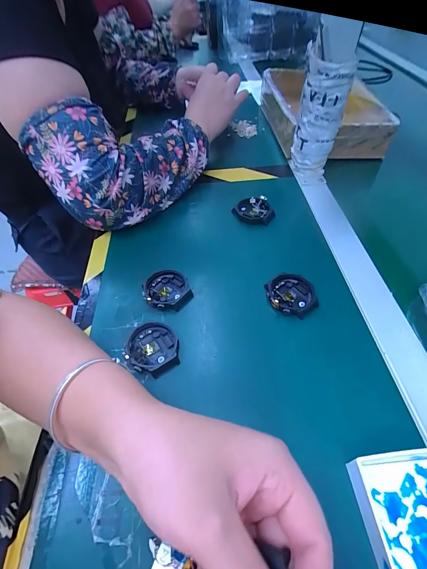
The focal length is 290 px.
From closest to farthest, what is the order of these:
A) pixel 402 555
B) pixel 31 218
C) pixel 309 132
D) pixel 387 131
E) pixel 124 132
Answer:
pixel 402 555 < pixel 309 132 < pixel 387 131 < pixel 31 218 < pixel 124 132

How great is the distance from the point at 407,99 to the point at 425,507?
42.49 inches

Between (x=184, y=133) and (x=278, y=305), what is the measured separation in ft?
1.027

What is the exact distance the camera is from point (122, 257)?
364mm

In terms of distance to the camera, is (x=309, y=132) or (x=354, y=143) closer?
(x=309, y=132)

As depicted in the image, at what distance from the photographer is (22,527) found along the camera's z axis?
0.200m

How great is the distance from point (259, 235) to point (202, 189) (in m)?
0.132

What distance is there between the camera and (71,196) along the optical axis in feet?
1.148

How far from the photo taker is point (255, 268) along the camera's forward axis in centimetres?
38.1

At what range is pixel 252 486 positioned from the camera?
140 mm

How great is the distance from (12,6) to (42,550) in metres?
0.599

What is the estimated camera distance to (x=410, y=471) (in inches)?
8.33

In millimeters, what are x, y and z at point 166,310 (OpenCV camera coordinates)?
(-51, 28, 311)

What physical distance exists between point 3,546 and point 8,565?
55 mm

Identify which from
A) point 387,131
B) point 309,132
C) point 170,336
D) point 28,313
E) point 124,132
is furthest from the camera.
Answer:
point 124,132

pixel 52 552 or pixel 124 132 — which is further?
pixel 124 132

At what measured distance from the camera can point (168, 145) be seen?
1.352 feet

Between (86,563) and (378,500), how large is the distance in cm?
20.1

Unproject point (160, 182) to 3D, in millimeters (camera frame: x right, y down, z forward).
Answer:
(-73, -141, 400)

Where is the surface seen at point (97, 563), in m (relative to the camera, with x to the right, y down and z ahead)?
(-0.076, 0.182, 0.188)

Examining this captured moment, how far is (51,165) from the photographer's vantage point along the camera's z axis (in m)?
0.335

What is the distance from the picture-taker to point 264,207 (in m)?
0.413

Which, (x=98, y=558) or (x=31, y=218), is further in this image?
(x=31, y=218)
